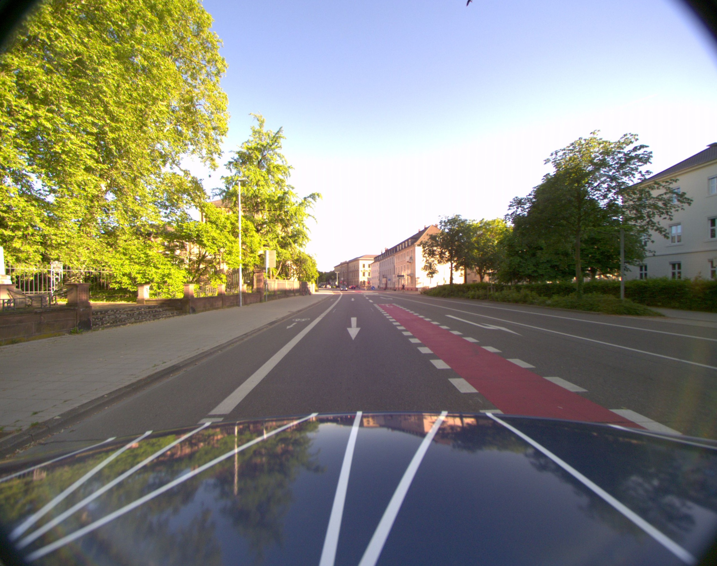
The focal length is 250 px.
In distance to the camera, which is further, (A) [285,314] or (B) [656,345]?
(A) [285,314]

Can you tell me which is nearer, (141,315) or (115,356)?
(115,356)

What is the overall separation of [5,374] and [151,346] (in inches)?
90.1

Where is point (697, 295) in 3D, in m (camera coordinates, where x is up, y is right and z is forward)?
(-0.49, 18.06, 13.47)

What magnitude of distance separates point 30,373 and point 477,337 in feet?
33.1

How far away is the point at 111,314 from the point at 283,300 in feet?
52.1

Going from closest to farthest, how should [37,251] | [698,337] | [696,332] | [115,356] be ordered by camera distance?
1. [115,356]
2. [698,337]
3. [696,332]
4. [37,251]

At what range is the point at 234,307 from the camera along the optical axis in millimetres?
16699

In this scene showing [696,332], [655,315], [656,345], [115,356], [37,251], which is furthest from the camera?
[37,251]

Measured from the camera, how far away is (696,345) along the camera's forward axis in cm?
653

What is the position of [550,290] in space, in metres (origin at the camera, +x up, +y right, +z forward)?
(-0.39, 17.63, 23.31)

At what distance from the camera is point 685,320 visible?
1159 centimetres

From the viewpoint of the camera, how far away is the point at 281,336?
831 centimetres

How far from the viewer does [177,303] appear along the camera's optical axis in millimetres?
12231

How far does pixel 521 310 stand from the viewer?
15.6 metres

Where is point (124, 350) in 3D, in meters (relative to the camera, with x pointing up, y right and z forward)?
(-1.60, -5.82, 6.24)

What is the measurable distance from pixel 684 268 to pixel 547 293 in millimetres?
16902

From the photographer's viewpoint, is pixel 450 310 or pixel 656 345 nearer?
pixel 656 345

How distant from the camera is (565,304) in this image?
15.3m

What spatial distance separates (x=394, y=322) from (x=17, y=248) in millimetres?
22766

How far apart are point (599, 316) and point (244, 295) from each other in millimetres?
21255

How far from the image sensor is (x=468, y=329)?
888cm

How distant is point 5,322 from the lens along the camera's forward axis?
5.91m
